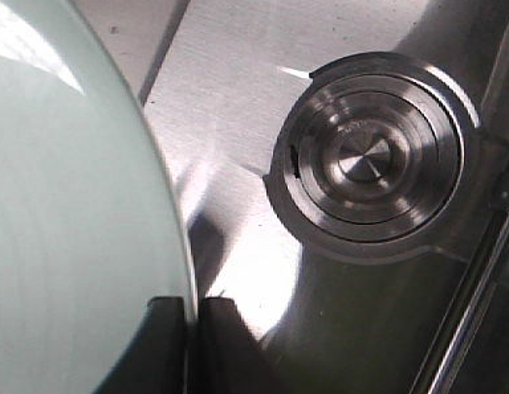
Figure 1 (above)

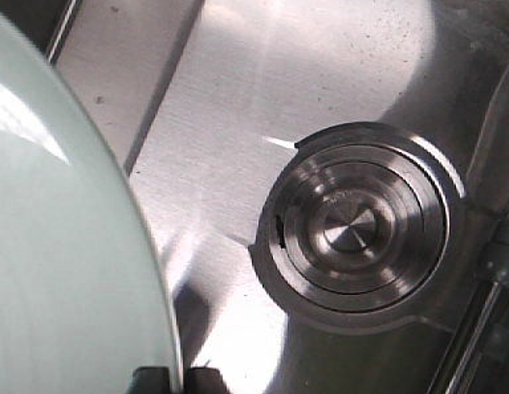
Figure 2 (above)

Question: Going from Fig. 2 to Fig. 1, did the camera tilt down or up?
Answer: down

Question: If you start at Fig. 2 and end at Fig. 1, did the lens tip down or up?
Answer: down

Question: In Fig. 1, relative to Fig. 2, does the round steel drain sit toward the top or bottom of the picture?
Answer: top

